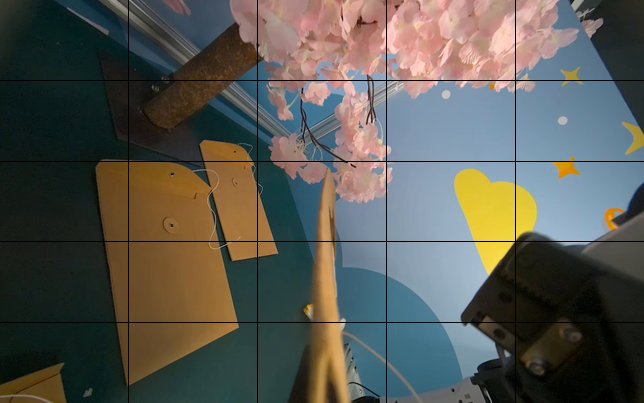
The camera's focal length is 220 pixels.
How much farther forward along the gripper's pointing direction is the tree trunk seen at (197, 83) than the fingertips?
12.2 inches
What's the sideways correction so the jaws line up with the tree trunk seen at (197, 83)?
left by 6.8 inches
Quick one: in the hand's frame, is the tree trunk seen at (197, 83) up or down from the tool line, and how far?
up by 4.1 inches
